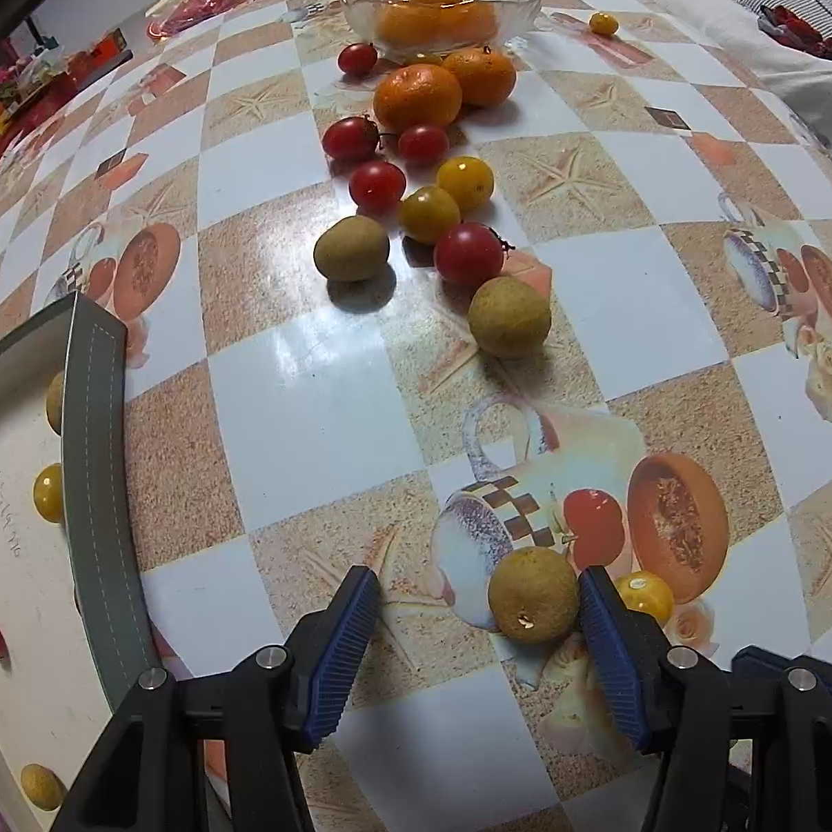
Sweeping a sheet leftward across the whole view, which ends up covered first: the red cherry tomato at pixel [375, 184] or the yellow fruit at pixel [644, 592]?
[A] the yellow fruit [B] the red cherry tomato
[A] the yellow fruit
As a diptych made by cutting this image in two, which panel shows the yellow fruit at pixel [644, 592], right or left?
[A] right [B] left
[A] right
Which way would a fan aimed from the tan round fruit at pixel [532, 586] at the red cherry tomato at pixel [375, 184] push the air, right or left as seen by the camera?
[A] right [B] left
[B] left
